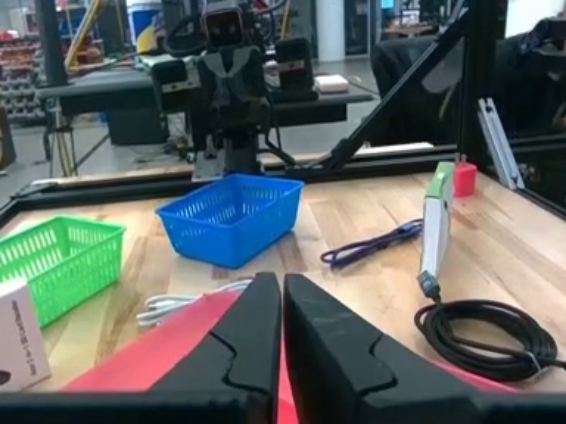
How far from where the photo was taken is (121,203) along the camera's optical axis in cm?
71.1

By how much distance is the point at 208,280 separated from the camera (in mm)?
501

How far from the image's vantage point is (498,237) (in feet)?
1.804

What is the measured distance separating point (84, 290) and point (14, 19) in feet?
14.057

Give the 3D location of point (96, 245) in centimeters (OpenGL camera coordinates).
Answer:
(-18.8, -3.4, -46.5)

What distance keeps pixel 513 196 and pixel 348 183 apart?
8.70 inches

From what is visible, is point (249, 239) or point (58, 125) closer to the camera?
point (249, 239)

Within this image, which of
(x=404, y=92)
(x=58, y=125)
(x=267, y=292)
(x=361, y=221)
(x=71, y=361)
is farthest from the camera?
(x=58, y=125)

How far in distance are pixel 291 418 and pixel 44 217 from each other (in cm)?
55.9

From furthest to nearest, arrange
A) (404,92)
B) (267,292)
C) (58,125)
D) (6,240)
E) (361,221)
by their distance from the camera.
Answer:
(58,125), (404,92), (361,221), (6,240), (267,292)

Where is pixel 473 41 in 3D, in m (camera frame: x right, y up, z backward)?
(0.265, 0.239, -0.693)

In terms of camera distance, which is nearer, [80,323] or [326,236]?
[80,323]

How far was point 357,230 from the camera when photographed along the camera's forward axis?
59.2 centimetres

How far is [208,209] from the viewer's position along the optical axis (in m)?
0.599

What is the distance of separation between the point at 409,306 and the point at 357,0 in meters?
3.861

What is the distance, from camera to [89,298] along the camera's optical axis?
18.70 inches

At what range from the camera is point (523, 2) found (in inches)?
135.12

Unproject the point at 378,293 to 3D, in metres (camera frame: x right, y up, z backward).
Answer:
(0.088, -0.077, -0.463)

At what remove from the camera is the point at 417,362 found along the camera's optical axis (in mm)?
67

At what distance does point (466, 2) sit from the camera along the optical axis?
67.6 cm

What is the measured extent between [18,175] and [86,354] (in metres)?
3.316

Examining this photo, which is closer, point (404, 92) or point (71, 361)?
point (71, 361)

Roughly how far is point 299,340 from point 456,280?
1.384ft
